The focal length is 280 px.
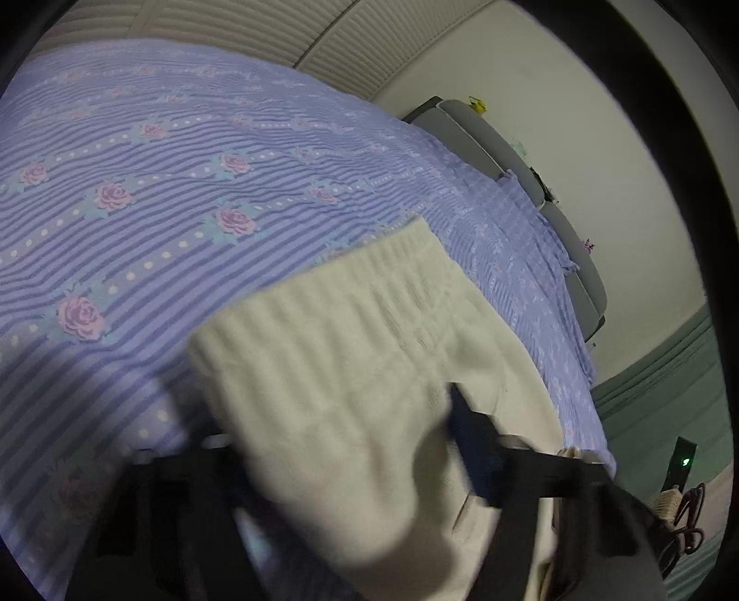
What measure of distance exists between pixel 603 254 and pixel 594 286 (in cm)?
34.4

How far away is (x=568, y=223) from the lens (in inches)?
55.93

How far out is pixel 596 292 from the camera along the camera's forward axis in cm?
145.1

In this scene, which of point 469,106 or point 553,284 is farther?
point 469,106

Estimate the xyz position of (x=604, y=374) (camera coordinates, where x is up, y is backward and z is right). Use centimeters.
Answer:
(-53.1, -178.3, 207.3)

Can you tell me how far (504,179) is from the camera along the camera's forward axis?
133.7cm

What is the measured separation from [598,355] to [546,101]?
2.02 metres

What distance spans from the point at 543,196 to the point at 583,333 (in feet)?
3.06

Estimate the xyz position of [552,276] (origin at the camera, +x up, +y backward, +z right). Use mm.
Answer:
(183, -1188, 926)

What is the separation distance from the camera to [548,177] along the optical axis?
4.874ft

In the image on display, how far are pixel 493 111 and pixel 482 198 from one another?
1.04 m

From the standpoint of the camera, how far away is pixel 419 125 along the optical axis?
1.36 m

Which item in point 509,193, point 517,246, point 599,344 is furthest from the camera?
point 599,344

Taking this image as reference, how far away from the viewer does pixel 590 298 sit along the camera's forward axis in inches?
57.01

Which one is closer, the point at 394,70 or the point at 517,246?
the point at 517,246

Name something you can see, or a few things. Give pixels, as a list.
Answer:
- green light (684, 462)

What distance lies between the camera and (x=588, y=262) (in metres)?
1.42

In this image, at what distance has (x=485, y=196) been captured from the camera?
106.4 centimetres
